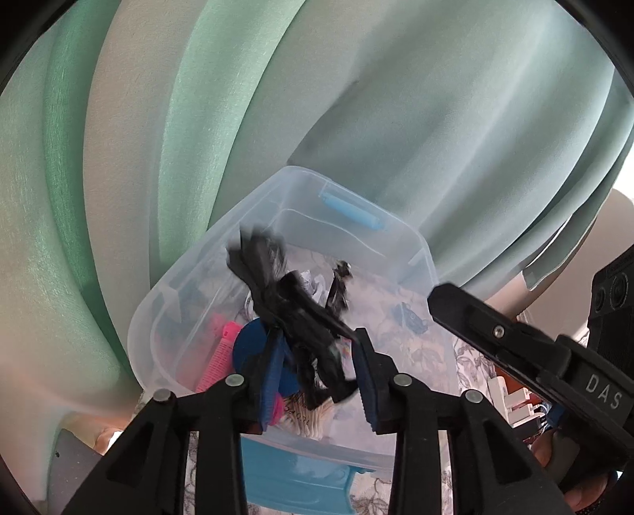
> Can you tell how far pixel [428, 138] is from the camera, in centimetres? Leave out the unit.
26
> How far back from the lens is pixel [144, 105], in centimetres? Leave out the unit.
15
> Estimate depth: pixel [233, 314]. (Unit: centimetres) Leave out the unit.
29
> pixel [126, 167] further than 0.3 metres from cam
no
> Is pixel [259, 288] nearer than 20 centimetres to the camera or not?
yes
